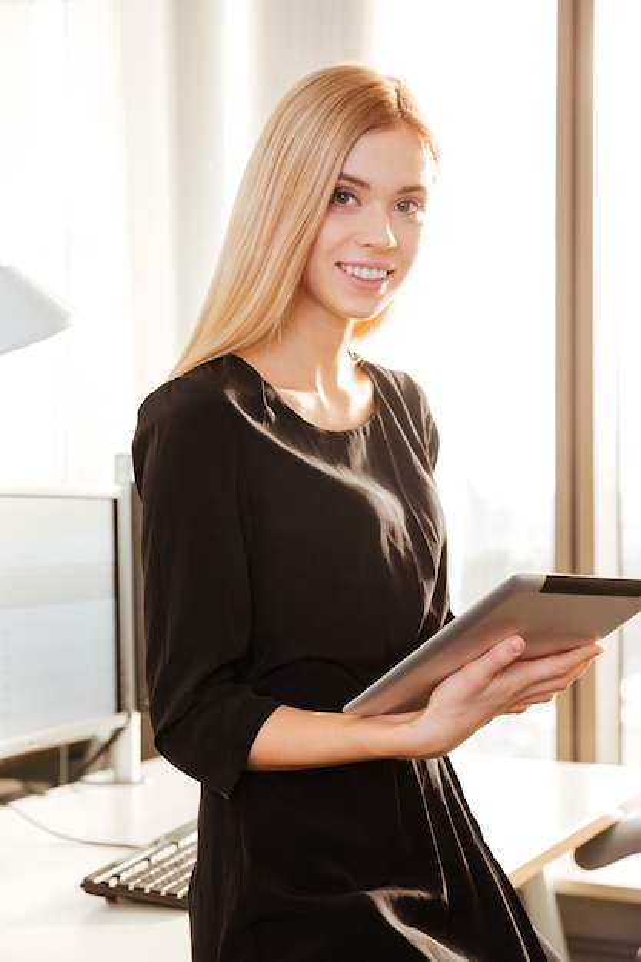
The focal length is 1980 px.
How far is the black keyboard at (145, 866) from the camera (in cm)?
215.5
